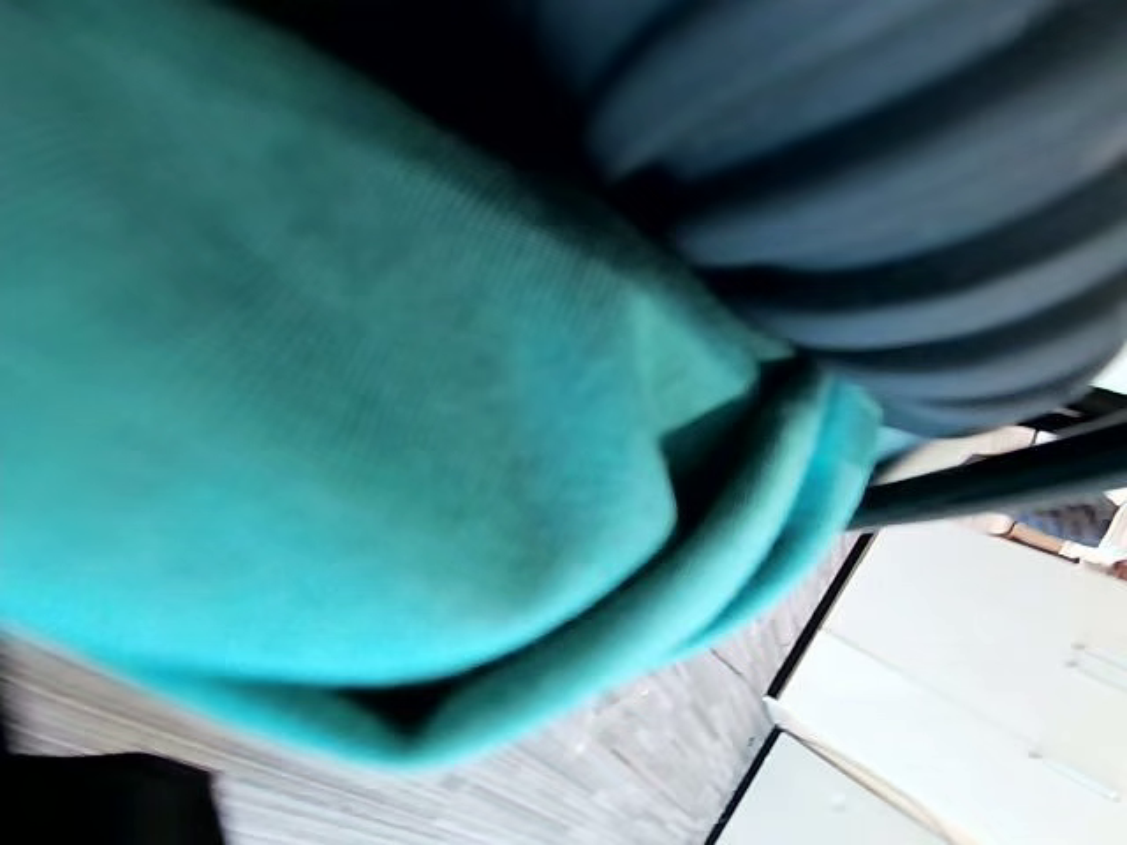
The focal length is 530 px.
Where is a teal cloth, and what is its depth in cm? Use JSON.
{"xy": [370, 414], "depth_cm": 6.1}
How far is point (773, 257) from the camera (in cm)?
6.9
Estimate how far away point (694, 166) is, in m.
0.062
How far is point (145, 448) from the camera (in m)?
0.054
